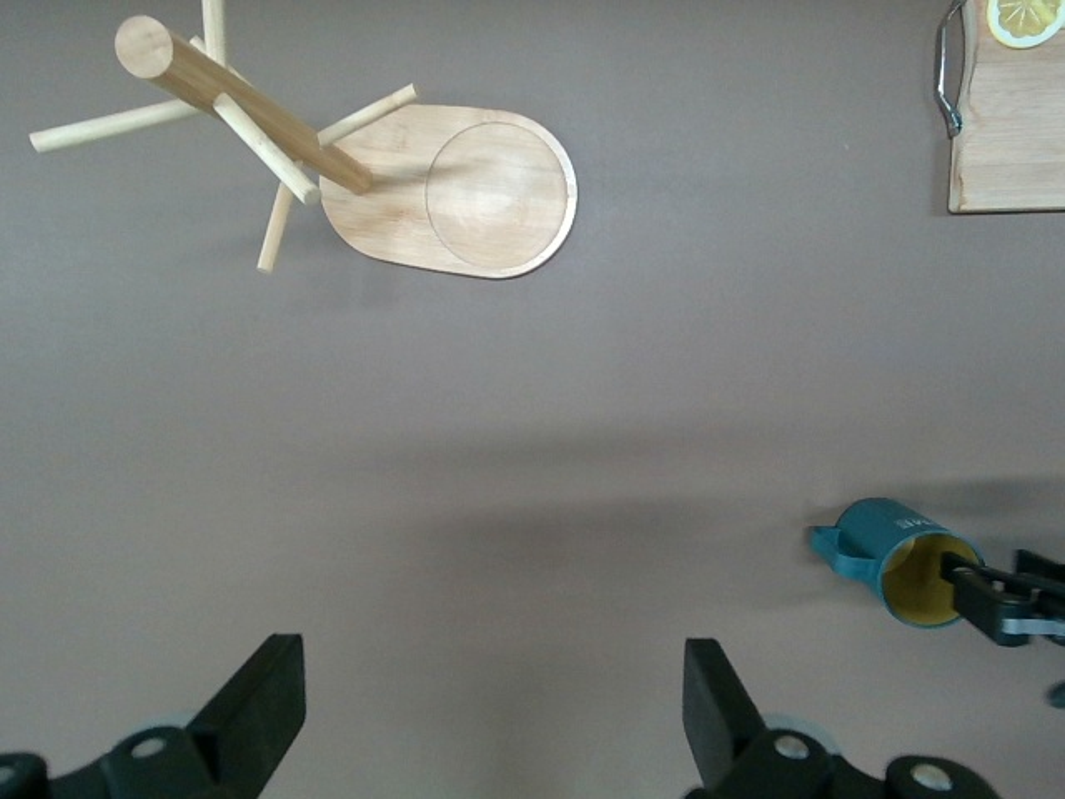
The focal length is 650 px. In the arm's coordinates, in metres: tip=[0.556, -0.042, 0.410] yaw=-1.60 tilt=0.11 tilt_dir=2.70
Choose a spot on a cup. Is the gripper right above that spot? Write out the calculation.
Cup: at (882, 545)
Where the gripper would land: (546, 389)
Error right in the image: about 0.263 m
Error up in the image: about -0.111 m
Image right, in the arm's axes = (cos(yaw), sin(yaw)) = (cos(-1.60), sin(-1.60)) = (-0.029, -1.000)
Image up, in the arm's axes = (-sin(yaw), cos(yaw)) = (1.000, -0.029)
Move = error right * image right + error up * image up = 0.263 * (-0.029, -1.000) + (-0.111) * (1.000, -0.029) = (-0.119, -0.260) m
Goal = tip + move = (0.556, -0.042) + (-0.119, -0.260) = (0.437, -0.302) m
Length of the move = sqrt((-0.119)^2 + (-0.260)^2) = 0.286 m
Lined up (within 0.02 m)? 0.286 >= 0.02, so no
